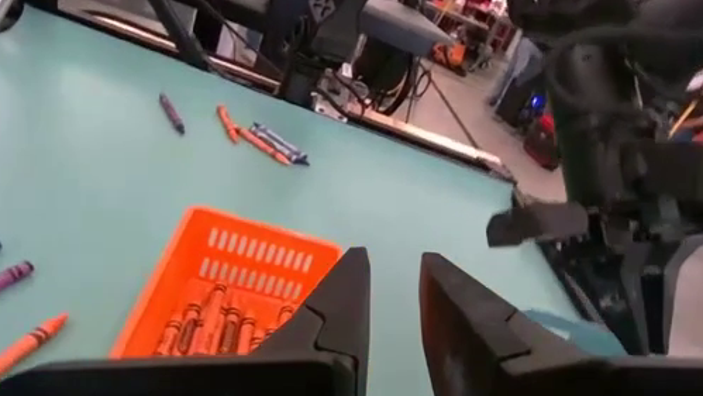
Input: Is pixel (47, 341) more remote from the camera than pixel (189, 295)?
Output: no
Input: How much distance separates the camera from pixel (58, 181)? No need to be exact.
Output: approx. 15 in
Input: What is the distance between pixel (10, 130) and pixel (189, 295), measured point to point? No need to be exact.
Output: approx. 9 in
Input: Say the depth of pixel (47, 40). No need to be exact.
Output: approx. 23 in
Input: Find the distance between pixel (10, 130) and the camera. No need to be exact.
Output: approx. 16 in
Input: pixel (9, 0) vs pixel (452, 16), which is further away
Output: pixel (452, 16)
